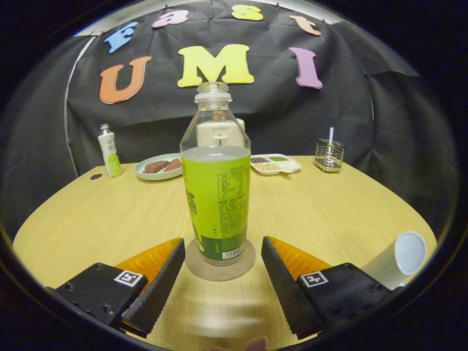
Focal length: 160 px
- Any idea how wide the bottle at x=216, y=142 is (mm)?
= 53
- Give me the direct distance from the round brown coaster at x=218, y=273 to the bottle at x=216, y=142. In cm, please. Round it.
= 16
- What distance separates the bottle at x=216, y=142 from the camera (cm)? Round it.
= 11
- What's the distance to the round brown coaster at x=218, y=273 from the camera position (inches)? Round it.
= 6
